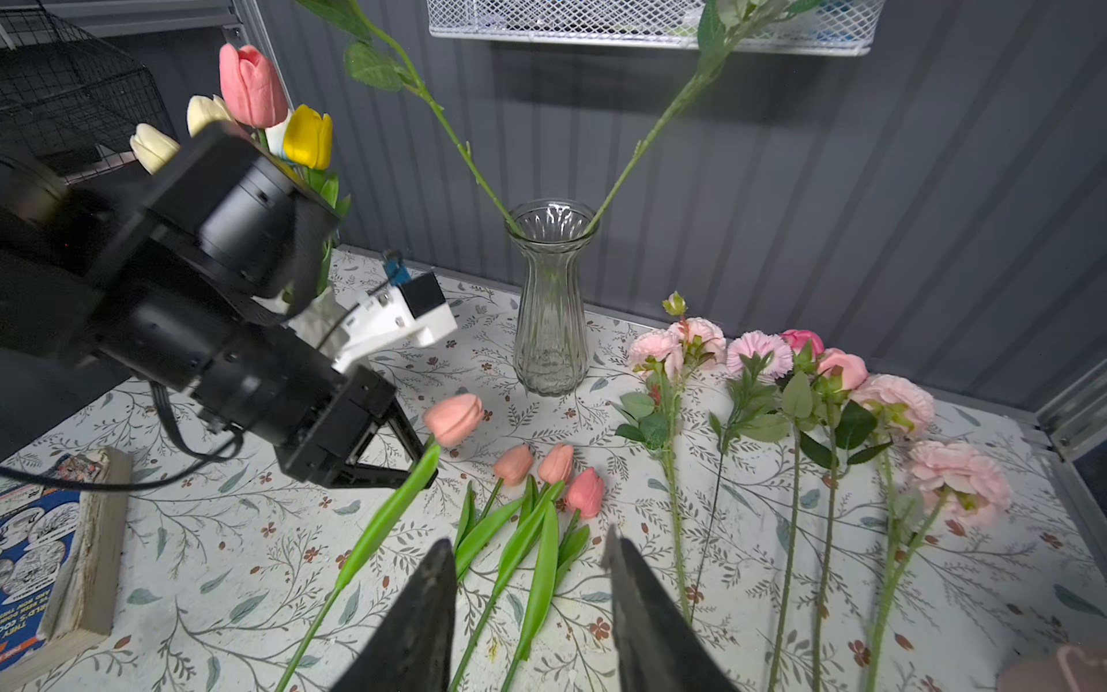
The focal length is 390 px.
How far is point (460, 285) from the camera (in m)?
0.71
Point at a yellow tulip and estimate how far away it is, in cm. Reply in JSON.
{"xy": [309, 133], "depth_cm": 30.6}
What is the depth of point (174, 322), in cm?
18.7
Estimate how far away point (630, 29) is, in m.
0.35
